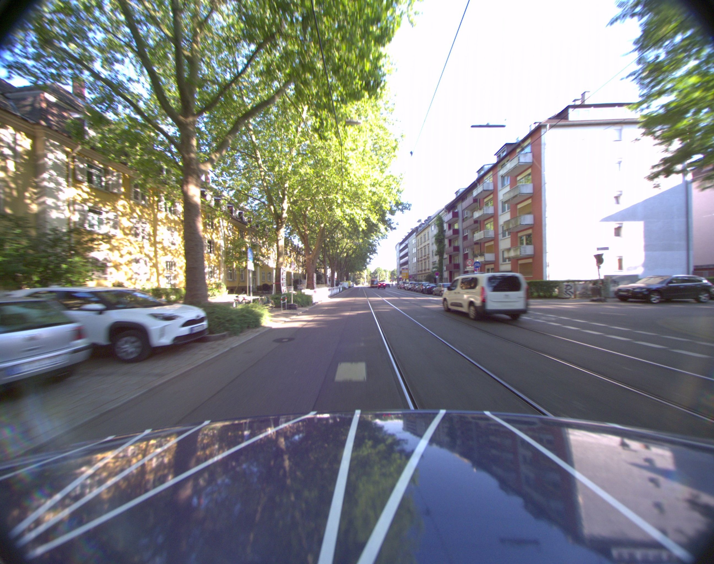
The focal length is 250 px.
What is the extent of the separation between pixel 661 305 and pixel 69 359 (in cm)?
2438

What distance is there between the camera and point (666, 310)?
41.8 ft

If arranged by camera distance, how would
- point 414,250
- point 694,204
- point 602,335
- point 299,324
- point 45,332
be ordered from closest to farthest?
point 45,332 < point 602,335 < point 299,324 < point 694,204 < point 414,250

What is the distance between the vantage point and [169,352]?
17.1ft

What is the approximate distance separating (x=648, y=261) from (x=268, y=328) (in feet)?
100

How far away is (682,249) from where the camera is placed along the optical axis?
836 inches

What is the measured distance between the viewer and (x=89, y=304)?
511 cm

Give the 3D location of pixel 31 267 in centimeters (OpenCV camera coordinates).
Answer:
(-1429, -76, 1097)

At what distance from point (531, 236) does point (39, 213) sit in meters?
37.1

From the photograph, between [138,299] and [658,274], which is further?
[658,274]

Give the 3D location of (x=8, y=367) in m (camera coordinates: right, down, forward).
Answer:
(-4.40, 1.04, 3.15)

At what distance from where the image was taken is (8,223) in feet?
34.3

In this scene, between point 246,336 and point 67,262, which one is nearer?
point 246,336

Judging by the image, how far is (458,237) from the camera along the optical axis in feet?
135

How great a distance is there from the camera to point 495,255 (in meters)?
29.0

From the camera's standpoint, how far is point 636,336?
7.18 meters

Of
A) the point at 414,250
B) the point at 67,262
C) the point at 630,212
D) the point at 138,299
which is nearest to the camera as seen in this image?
the point at 138,299

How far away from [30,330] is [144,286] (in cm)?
1727

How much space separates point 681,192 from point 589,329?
2526 centimetres

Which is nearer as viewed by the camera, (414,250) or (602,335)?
(602,335)

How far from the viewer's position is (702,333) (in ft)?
24.3

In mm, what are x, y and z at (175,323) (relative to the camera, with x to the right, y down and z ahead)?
(-3953, 825, 5405)

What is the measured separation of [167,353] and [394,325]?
6957mm
